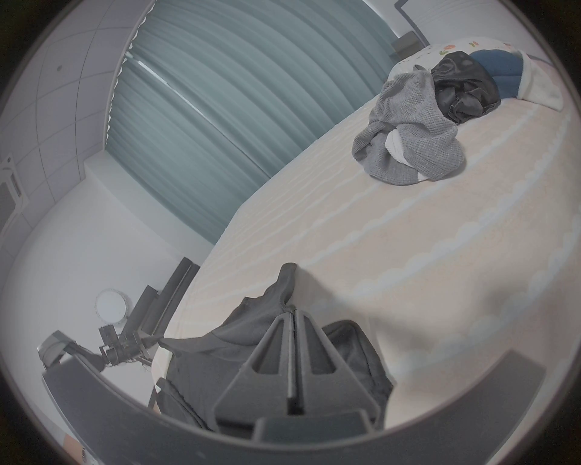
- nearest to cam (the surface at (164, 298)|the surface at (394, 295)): surface at (394, 295)
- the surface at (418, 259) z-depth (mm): 120
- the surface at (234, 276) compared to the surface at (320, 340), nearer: surface at (320, 340)
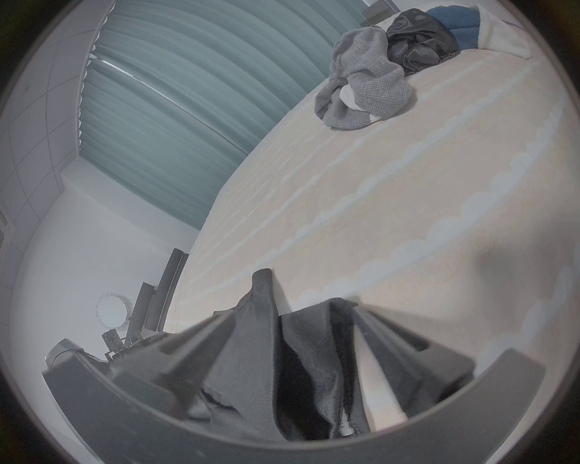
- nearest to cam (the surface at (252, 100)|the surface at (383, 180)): surface at (383, 180)
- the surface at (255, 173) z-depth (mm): 542
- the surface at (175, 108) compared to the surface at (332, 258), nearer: surface at (332, 258)
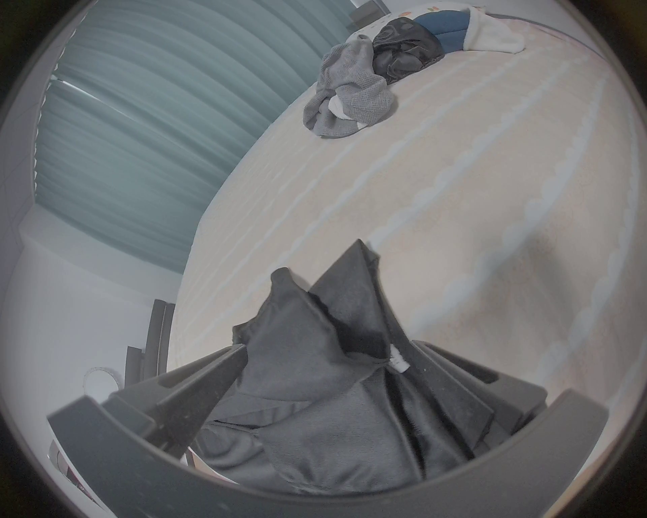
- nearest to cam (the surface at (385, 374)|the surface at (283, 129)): surface at (385, 374)
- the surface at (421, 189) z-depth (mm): 140
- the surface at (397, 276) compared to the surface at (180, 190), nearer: surface at (397, 276)
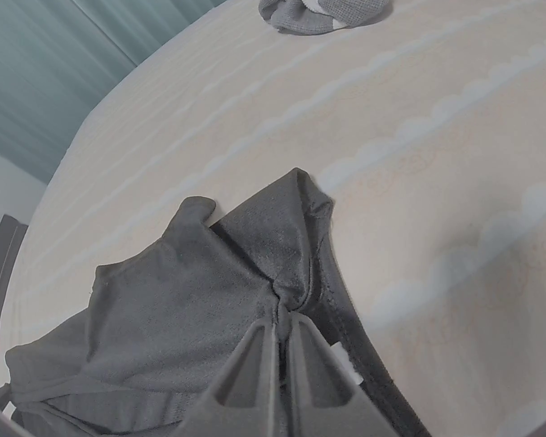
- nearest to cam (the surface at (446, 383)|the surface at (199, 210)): surface at (446, 383)
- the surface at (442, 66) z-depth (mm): 127
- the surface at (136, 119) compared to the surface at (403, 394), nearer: surface at (403, 394)
